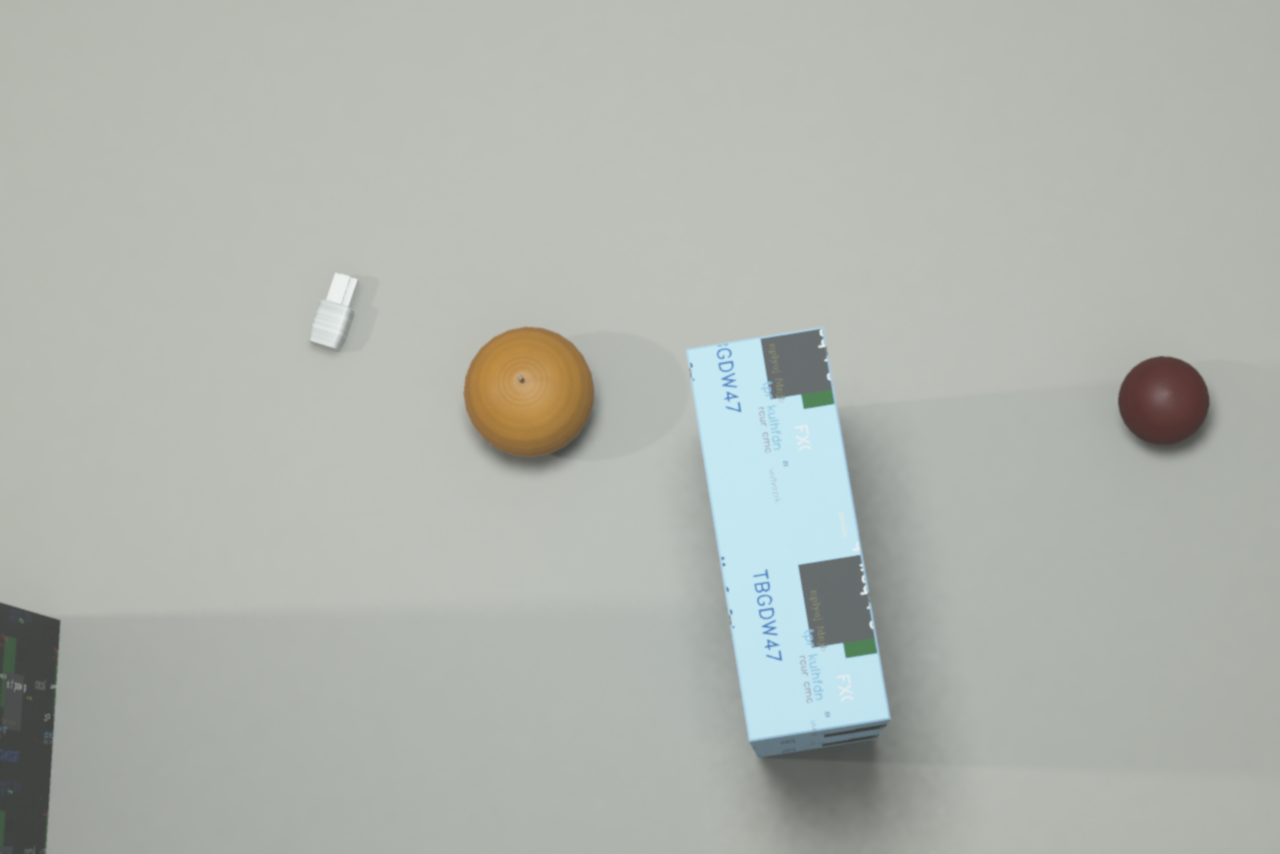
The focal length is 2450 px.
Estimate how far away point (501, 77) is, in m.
1.244
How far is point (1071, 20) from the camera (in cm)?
122.9
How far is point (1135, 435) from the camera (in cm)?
117.3
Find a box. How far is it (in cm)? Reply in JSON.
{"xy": [788, 543], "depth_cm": 99.7}
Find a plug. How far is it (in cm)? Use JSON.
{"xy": [334, 314], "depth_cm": 121.4}
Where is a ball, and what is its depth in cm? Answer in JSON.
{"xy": [1163, 400], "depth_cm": 115.2}
